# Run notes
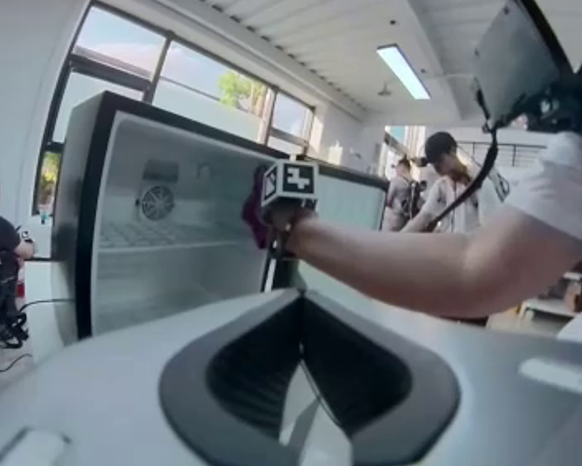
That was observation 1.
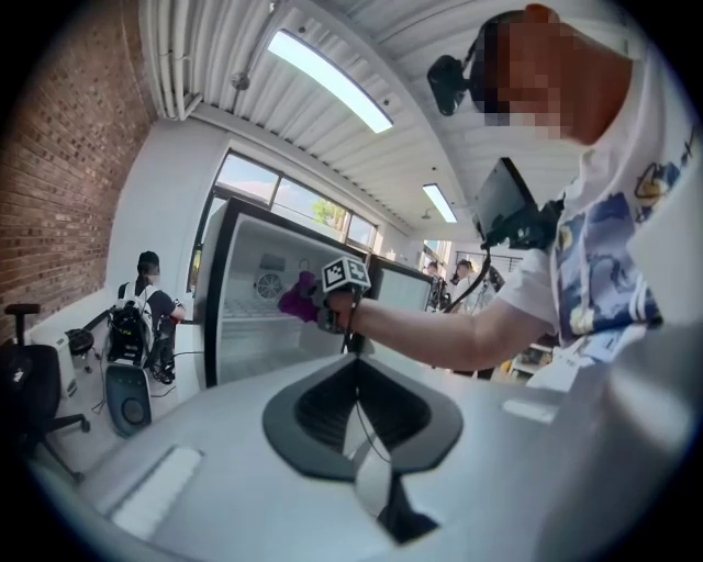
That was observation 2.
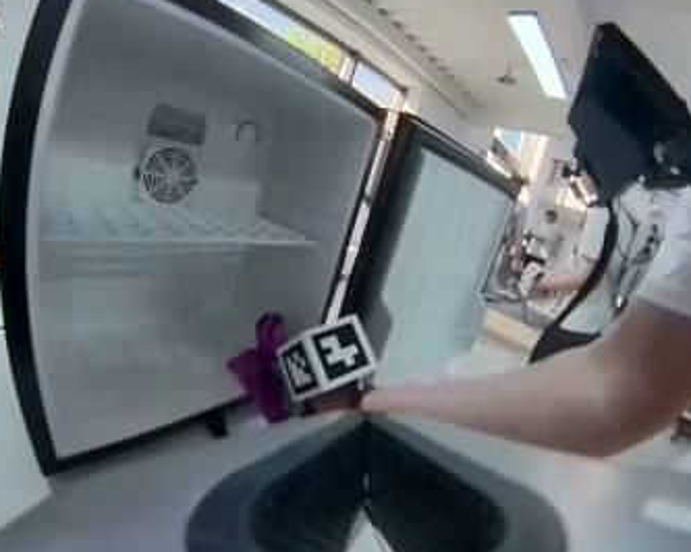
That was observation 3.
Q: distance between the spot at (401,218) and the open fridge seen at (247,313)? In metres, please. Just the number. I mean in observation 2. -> 4.24
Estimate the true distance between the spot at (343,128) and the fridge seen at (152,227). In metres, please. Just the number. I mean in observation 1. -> 4.11
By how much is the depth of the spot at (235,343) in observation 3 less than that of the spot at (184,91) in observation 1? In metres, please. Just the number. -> 1.86
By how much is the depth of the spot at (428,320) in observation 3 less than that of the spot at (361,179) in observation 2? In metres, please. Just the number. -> 2.10
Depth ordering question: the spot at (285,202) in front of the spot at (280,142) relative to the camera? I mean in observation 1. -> yes
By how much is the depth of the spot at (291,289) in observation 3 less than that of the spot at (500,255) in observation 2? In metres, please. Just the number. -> 2.62
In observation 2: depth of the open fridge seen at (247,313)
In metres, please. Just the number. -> 0.33
